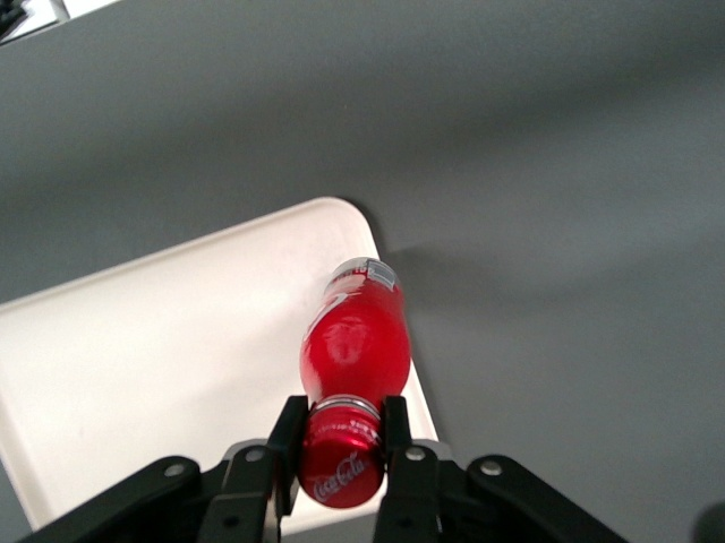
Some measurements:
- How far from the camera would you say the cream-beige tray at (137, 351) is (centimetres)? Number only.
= 36.8
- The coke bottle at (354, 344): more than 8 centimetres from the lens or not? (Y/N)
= Y
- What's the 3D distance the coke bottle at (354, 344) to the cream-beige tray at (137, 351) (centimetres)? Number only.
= 27.7
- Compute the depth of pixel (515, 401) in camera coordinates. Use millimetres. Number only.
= 361
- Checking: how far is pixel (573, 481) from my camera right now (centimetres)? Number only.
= 36.8
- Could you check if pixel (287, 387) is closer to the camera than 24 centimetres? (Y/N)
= N
